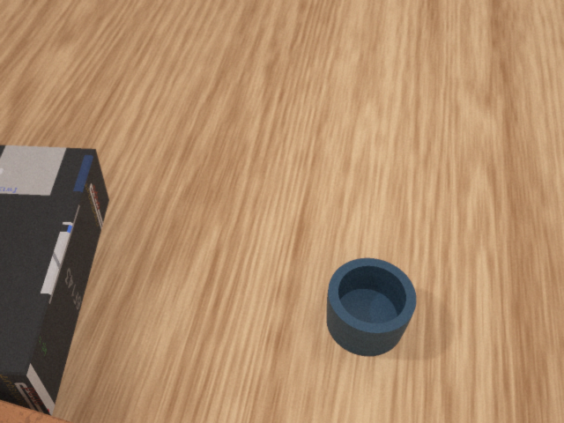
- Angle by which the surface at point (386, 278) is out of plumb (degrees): 2°
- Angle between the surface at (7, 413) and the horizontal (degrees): 0°
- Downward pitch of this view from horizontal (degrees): 50°
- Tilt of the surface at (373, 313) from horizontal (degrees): 0°
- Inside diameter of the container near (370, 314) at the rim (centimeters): 2.6 centimetres
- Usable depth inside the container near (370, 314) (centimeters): 1.6 centimetres
